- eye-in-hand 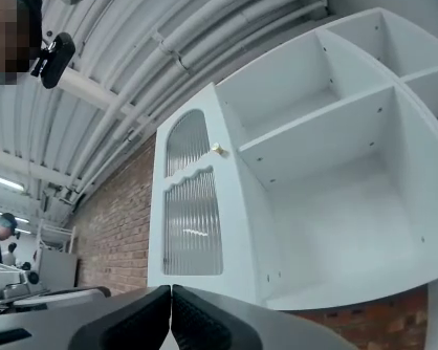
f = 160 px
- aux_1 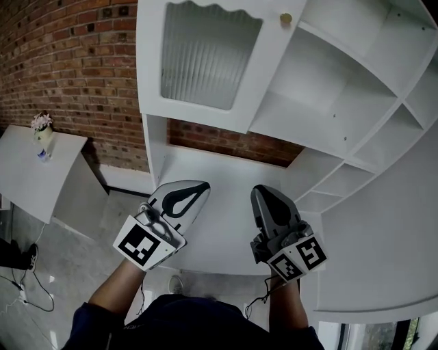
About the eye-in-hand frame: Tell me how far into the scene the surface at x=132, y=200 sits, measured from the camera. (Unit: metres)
1.16
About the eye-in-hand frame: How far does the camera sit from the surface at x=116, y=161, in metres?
1.59
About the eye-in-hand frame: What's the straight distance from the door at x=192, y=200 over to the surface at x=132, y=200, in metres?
1.02
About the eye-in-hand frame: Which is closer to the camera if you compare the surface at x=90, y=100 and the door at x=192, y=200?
door at x=192, y=200
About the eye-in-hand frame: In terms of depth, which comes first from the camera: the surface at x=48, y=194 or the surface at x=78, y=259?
surface at x=78, y=259
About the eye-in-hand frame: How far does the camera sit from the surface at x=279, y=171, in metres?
0.46
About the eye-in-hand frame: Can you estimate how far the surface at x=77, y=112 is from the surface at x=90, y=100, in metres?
0.46
